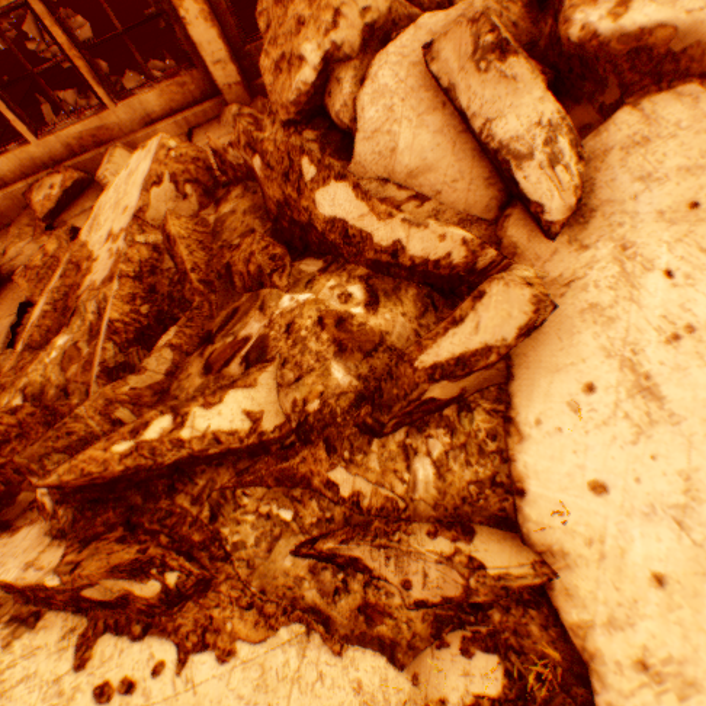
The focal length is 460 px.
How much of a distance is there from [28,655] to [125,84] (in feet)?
29.9

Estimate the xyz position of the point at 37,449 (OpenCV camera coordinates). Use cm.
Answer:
(-190, 57, 281)

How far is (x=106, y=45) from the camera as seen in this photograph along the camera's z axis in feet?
32.9

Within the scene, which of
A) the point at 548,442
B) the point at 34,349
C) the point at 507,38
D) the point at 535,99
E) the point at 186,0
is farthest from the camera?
the point at 186,0

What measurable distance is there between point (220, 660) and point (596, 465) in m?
2.44

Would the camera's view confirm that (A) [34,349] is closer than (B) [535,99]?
No

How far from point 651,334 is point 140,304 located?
3795 millimetres

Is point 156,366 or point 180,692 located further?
point 156,366

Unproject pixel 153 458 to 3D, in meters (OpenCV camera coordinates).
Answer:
(-1.20, 0.62, 2.83)

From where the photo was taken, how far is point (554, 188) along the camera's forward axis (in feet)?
10.3

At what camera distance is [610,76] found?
337 cm

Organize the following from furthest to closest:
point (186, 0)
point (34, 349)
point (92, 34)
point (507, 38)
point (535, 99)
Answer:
1. point (92, 34)
2. point (186, 0)
3. point (34, 349)
4. point (507, 38)
5. point (535, 99)

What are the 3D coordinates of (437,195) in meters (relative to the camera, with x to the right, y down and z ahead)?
(0.72, -1.35, 3.84)

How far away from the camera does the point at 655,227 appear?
9.90 ft

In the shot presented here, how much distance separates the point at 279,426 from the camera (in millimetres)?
3162

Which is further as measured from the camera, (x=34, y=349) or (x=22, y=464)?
(x=34, y=349)

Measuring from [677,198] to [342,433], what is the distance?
2.68 meters

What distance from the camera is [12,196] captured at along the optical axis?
7.33 metres

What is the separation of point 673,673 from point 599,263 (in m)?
2.25

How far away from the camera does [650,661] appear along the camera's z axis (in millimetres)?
2509

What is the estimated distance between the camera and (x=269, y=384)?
10.3 ft

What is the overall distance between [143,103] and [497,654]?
7.83 m

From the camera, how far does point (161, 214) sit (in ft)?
14.4
